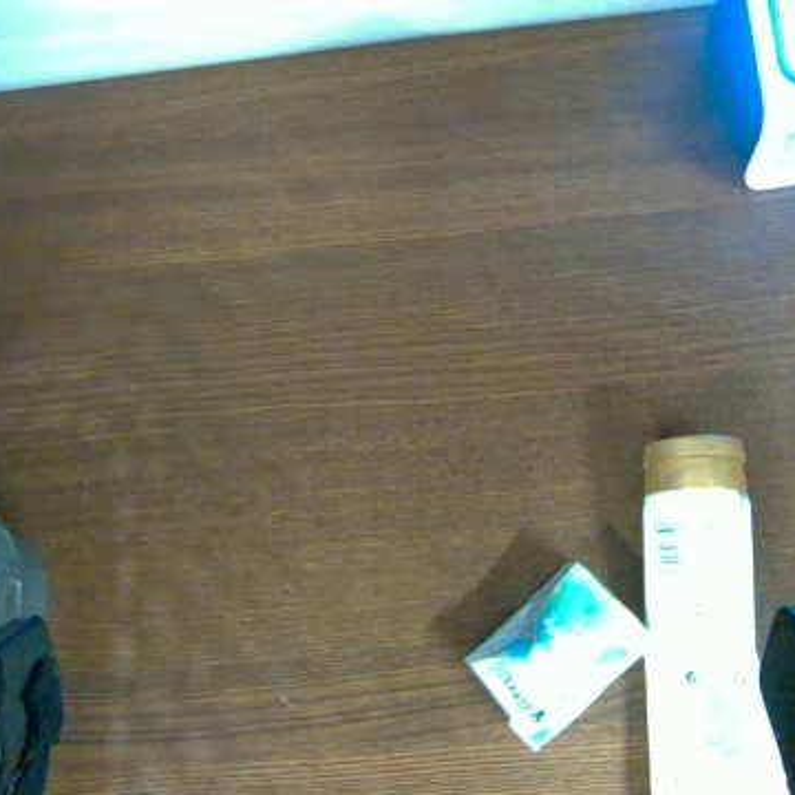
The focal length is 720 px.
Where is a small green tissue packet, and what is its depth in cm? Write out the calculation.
Location: (568, 643)
Edge pixels: (501, 707), (614, 599)
Apparent size = √((614 − 501)² + (707 − 599)²) = 156 px
Actual size ≈ 7.3 cm
Depth = focal length × actual size / apparent size = 720 × 7.3 / 156 = 33.7 cm
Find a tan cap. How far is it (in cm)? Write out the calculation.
Location: (690, 462)
Edge pixels: (645, 465), (742, 463)
Apparent size = √((742 − 645)² + (465 − 463)²) = 97 px
Actual size ≈ 4.6 cm
Depth = focal length × actual size / apparent size = 720 × 4.6 / 97 = 34.1 cm
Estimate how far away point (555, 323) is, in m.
0.417
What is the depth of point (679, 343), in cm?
40.8
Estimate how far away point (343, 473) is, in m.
0.400
